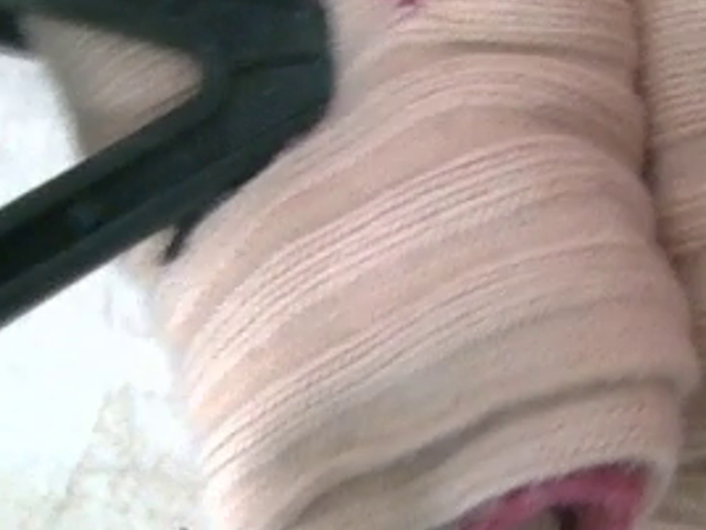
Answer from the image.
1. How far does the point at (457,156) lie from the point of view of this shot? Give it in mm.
98 millimetres
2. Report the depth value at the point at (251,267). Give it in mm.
106 millimetres
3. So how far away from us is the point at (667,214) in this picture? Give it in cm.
10.4 centimetres
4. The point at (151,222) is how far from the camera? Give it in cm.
10.7 centimetres
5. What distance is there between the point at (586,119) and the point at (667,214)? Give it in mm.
13 millimetres
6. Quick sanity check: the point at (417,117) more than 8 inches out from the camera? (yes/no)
no
